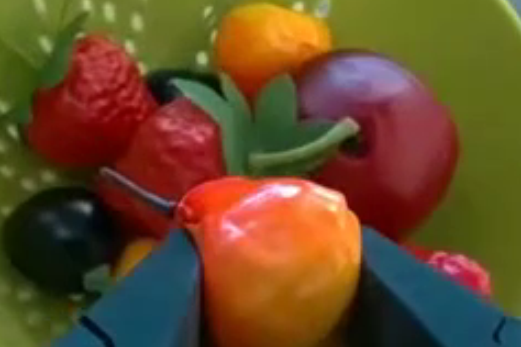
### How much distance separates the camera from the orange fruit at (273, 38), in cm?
17.7 cm

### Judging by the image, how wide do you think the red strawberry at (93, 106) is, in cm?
2.1 cm

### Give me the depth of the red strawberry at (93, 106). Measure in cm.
16.2 cm

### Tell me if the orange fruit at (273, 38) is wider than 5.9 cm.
nope

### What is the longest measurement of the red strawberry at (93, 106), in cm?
3.1 cm

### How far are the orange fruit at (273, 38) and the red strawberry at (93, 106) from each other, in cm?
4.8 cm

